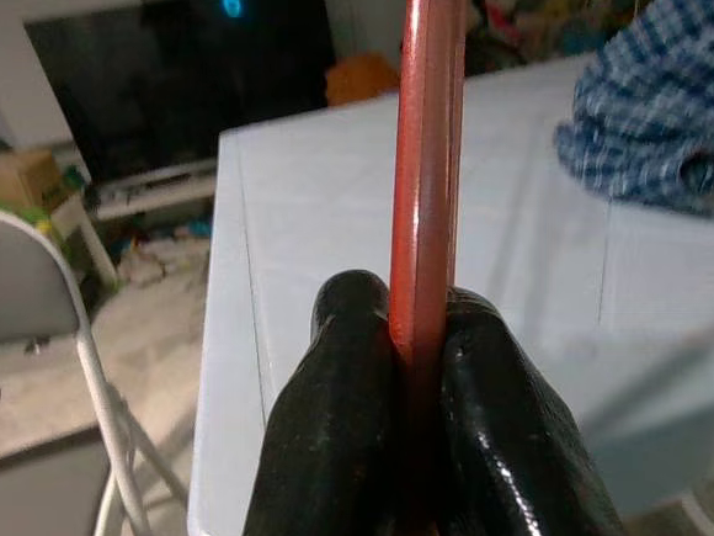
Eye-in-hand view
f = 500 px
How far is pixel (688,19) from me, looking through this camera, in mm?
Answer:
Around 387 millimeters.
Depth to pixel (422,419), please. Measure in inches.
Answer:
It's 2.7 inches away.
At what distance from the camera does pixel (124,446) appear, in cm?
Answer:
Approximately 68.2 centimeters.
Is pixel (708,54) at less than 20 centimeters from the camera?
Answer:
No.
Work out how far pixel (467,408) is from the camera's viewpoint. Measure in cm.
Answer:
I'd estimate 6.0 centimeters.
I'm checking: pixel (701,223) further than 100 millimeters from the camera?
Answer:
Yes.
